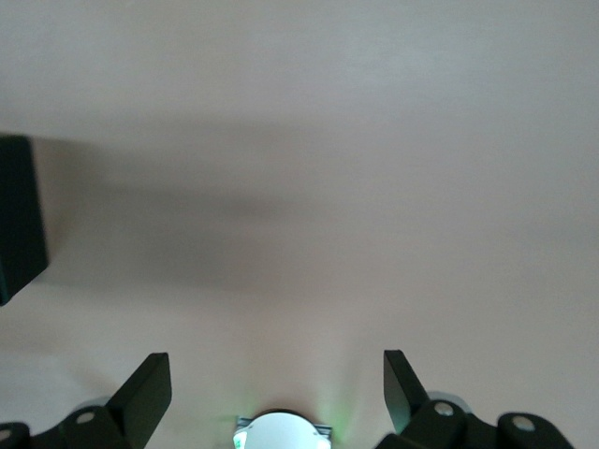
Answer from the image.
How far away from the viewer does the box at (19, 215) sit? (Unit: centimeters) 51.5 cm
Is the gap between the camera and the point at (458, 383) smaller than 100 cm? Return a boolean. True
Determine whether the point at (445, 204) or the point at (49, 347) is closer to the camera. The point at (445, 204)
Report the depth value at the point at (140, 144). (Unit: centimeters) 53.1 cm
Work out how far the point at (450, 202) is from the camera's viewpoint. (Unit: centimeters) 53.4 cm
